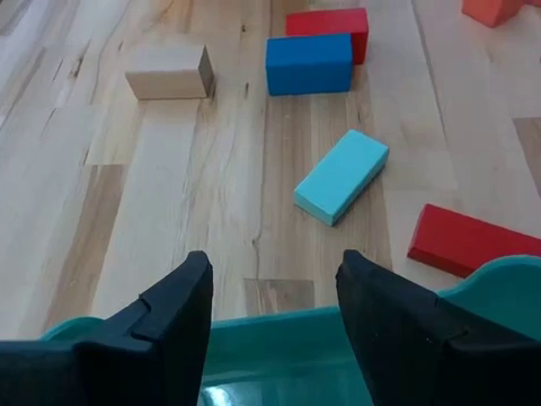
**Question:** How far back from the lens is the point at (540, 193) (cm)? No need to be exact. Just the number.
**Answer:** 23

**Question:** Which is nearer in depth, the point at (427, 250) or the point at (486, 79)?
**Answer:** point at (427, 250)

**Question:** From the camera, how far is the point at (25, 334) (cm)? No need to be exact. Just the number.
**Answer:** 20

